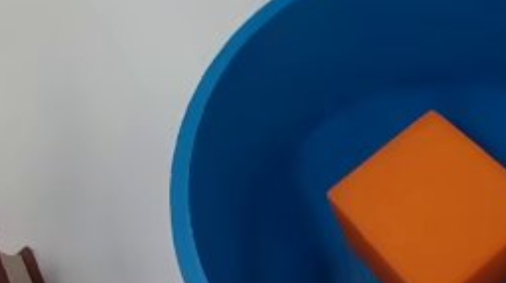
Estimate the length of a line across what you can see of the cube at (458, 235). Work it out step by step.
Physical size ≈ 6.9 cm
Opposite edges: (382, 150), (500, 282)
Apparent size = sqrt((500 - 382)^2 + (282 - 150)^2) = 177 px
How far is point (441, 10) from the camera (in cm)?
23.6
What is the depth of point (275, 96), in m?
0.246
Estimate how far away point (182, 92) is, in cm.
34.0
